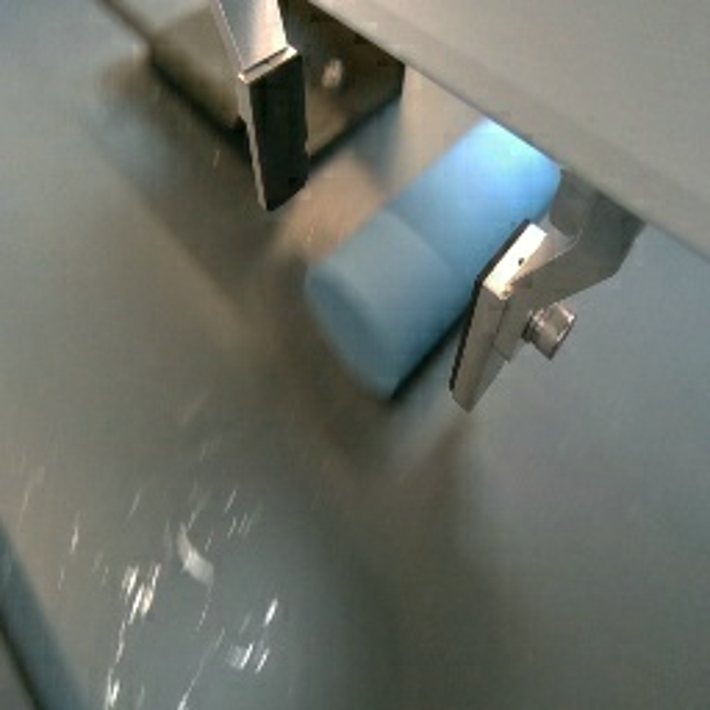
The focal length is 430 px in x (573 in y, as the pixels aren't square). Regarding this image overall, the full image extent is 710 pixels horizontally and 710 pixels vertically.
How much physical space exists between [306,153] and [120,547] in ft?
0.404

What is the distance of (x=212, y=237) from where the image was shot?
0.178 m

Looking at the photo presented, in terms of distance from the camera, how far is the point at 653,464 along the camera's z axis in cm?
14.2

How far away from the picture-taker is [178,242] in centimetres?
17.6

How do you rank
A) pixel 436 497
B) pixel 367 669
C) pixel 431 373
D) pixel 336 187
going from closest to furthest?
1. pixel 367 669
2. pixel 436 497
3. pixel 431 373
4. pixel 336 187

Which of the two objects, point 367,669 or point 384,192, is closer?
point 367,669

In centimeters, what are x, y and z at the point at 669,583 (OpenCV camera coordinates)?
(9.4, 5.0, 12.5)

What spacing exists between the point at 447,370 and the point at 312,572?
7.1cm

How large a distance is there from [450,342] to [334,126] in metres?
0.100

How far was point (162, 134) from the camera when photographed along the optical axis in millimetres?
207

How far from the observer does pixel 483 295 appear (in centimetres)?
11.4

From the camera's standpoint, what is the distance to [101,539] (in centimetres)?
12.3

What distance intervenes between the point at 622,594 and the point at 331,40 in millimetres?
232

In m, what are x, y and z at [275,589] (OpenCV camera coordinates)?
(-0.020, 0.049, 0.120)

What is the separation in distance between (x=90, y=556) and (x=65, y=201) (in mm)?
121

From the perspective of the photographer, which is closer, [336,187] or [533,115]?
[533,115]

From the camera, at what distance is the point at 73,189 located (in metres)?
0.187

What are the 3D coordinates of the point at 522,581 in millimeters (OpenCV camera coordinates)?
(51, 49, 124)

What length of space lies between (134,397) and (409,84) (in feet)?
0.609

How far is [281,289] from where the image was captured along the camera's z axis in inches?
6.60

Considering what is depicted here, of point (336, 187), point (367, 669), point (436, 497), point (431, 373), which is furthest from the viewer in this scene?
point (336, 187)

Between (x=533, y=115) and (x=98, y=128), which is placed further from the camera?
(x=98, y=128)

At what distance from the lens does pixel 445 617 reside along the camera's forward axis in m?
0.119
